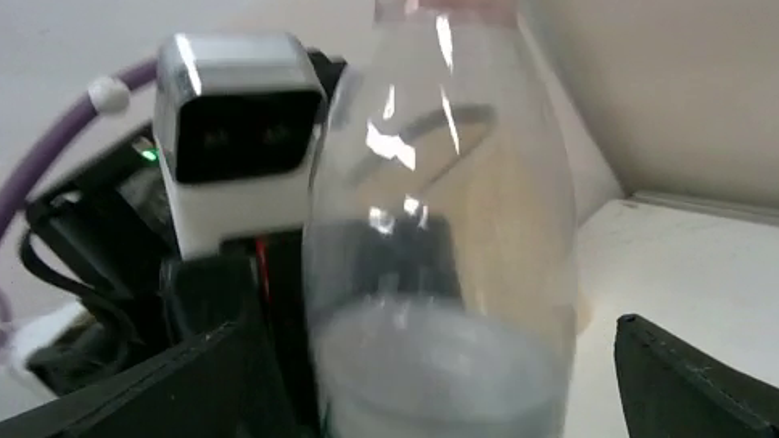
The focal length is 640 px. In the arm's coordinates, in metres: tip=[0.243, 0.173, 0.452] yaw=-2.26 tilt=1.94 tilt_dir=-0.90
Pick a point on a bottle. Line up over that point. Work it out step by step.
Bottle: pixel (440, 237)
Spot straight below the gripper: below the image
Offset right in the image: about 0.016 m
Offset up in the image: about -0.009 m, after correcting for the viewing angle (in raw pixels, the point is above the landing spot)
Image right, in the arm's axes = (cos(yaw), sin(yaw)) = (cos(-2.26), sin(-2.26)) = (-0.636, -0.772)
Image up, in the arm's axes = (-sin(yaw), cos(yaw)) = (0.772, -0.636)
Move = offset right * image right + offset up * image up = 0.016 * (-0.636, -0.772) + (-0.009) * (0.772, -0.636) = (-0.017, -0.007) m
Target = tip + move = (0.243, 0.173) + (-0.017, -0.007) = (0.226, 0.166) m
Length of the move = sqrt((-0.017)^2 + (-0.007)^2) = 0.018 m
Already lined up (within 0.02 m)? 0.018 < 0.02, so yes
